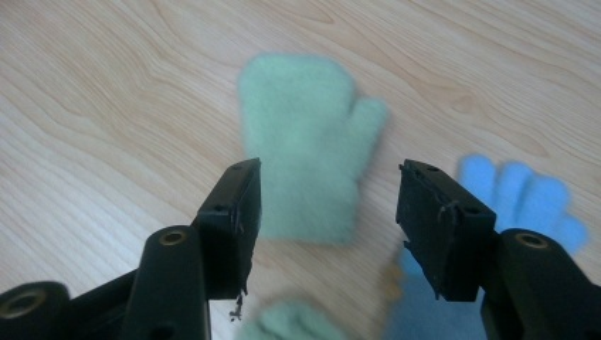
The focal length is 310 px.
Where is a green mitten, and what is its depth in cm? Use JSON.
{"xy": [305, 142], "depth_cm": 16.9}
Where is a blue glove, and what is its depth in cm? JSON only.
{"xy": [526, 199], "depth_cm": 16.9}
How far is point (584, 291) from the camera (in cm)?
5.3
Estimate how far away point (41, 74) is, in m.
0.208
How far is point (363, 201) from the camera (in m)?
0.181
